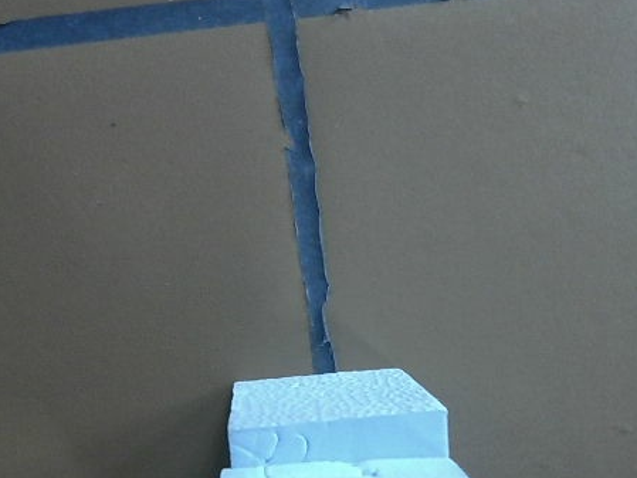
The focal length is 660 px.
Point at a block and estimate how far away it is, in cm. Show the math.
Location: (351, 416)
Edges: (229, 424), (446, 410)
Size in pixels = sqrt((446 - 229)**2 + (424 - 410)**2) = 217 px
Real size ~ 5.8 cm
Distance from the camera = focal length * real size / size in pixels = 660 * 5.8 / 217 = 17.6 cm
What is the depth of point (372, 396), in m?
0.20
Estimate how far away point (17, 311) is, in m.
0.22
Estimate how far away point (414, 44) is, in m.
0.23
